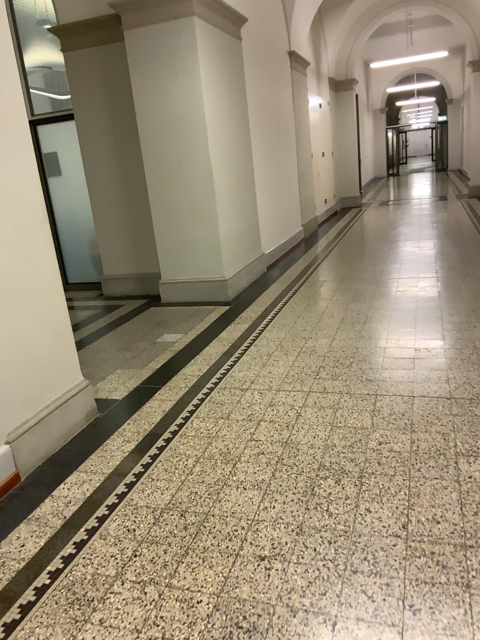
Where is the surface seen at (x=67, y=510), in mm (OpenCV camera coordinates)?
(-756, 870, 2346)

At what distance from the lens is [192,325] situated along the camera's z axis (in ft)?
15.9

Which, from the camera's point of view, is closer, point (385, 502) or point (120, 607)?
point (120, 607)

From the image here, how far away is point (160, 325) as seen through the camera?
498cm

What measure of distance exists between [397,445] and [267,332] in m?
1.98

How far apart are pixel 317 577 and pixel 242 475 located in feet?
2.32

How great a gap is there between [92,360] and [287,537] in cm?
255

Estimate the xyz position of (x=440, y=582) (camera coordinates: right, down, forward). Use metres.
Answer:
(0.67, 0.89, 1.76)

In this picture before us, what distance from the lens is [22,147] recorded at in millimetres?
2721

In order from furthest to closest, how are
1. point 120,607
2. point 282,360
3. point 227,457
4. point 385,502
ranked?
point 282,360 → point 227,457 → point 385,502 → point 120,607

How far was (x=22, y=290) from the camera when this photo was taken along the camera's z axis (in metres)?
2.74

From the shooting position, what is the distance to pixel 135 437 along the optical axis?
9.61 ft

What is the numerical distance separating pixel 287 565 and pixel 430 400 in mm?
1474

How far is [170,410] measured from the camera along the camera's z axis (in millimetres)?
3223

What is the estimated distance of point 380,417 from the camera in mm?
2859

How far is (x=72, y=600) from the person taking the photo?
6.09 ft

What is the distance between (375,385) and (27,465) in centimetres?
201

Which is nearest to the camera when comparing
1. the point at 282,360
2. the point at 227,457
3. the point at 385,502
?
the point at 385,502

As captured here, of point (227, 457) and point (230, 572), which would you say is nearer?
point (230, 572)

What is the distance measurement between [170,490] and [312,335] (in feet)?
7.01

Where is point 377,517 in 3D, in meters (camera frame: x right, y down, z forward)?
(0.55, 0.80, 2.09)

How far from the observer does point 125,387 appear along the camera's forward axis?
362 cm

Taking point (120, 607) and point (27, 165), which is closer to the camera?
point (120, 607)
